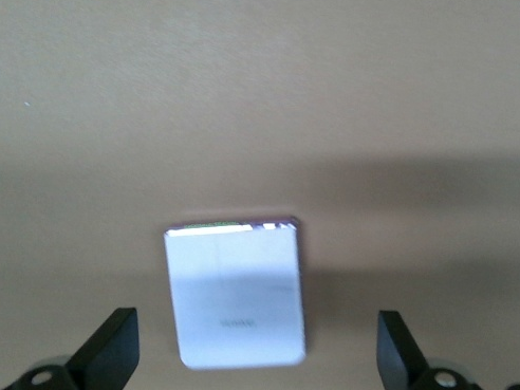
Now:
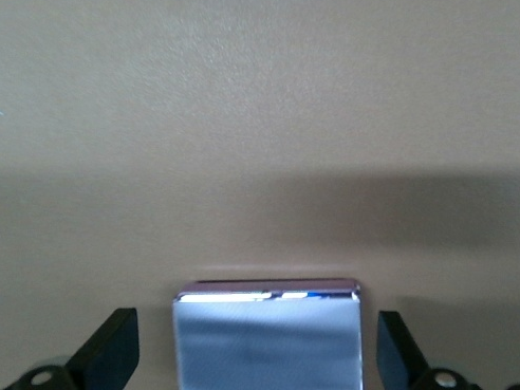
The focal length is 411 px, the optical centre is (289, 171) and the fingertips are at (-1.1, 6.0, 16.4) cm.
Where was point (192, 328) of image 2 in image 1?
[180, 257]
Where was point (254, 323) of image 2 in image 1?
[225, 252]
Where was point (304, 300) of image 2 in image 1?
[258, 231]
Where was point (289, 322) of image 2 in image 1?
[248, 248]
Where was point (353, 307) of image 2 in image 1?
[291, 233]
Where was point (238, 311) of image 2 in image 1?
[213, 242]
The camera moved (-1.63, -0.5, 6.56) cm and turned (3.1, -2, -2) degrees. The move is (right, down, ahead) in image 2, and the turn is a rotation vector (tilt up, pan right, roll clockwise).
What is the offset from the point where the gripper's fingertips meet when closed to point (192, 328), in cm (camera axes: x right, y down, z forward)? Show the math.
Same point in image 1: (180, 257)
Lens distortion: small
With the camera's turn undone = (180, 257) rotated by (-3.1, 2, 2) degrees = (191, 276)
Disparity in y = 276 - 328 = -52 px
Pixels from centre = 276 - 171 = 105 px
Depth = (focal length × move down - pixels from centre × move ahead) / disparity = (411 × (-0.5) - 105 × 6.56) / (-52) = (-205.5 - 688.8) / (-52) = -894.3 / (-52) = 17.2 cm
Right of the camera = (x - centre x) × depth / focal length = (192 - 289) × 17.2 / 411 = -4.1 cm
Down from the camera = (y - centre y) × depth / focal length = (328 - 171) × 17.2 / 411 = 6.6 cm
Offset = (right, down, depth) - fingertips = (-4.1, 6.6, 17.2) - (-1.1, 6.0, 16.4) = (-3.0, 0.6, 0.8) cm
Would closing now pinch that exact spot? maybe
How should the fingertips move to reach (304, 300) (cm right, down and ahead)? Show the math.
Same point in image 1: (258, 231)
Lens distortion: small
With the camera's turn undone = (258, 231) rotated by (-3.1, 2, 2) degrees = (270, 253)
Disparity in y = 253 - 300 = -47 px
Pixels from centre = 253 - 171 = 82 px
Depth = (focal length × move down - pixels from centre × move ahead) / disparity = (411 × (-0.5) - 82 × 6.56) / (-47) = (-205.5 - 537.92) / (-47) = -743.42 / (-47) = 15.8 cm
Right of the camera = (x - centre x) × depth / focal length = (304 - 289) × 15.8 / 411 = 0.6 cm
Down from the camera = (y - centre y) × depth / focal length = (300 - 171) × 15.8 / 411 = 5.0 cm
Offset = (right, down, depth) - fingertips = (0.6, 5.0, 15.8) - (-1.1, 6.0, 16.4) = (1.7, -1.0, -0.6) cm
Would closing now pinch that exact spot? maybe
